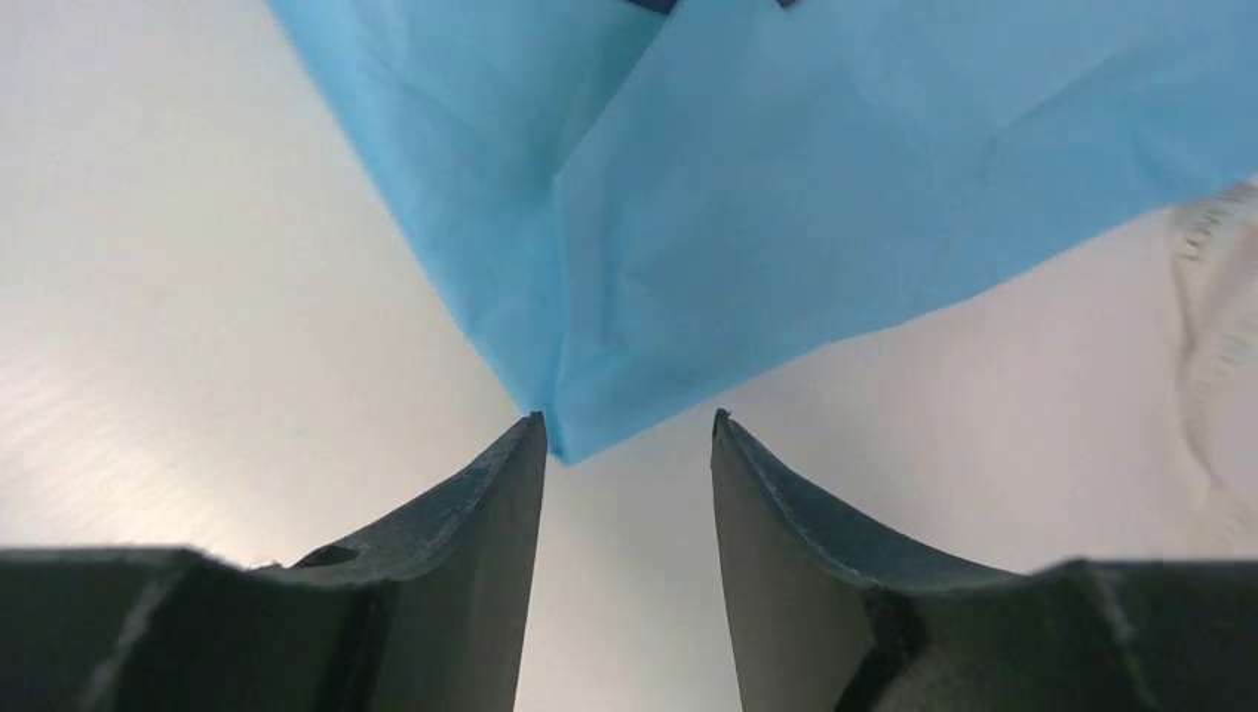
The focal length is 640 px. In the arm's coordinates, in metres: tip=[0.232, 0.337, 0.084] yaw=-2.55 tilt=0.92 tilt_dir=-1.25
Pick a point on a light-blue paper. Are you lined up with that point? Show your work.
Light-blue paper: at (696, 189)
Spot straight below the gripper: (559, 402)
Gap right in the picture ≈ 0.047 m
Gap up in the picture ≈ 0.073 m
Picture right, in the arm's axes = (cos(yaw), sin(yaw)) = (cos(-2.55), sin(-2.55)) = (-0.830, -0.558)
Picture up, in the arm's axes = (-sin(yaw), cos(yaw)) = (0.558, -0.830)
Move = gap right × picture right + gap up × picture up = 0.047 × (-0.830, -0.558) + 0.073 × (0.558, -0.830) = (0.002, -0.087) m
Target = tip + move = (0.232, 0.337) + (0.002, -0.087) = (0.234, 0.250) m
Distance to move = √(0.002² + (-0.087)²) = 0.087 m
Lined up (within 0.02 m)? 0.087 ≥ 0.02, so no
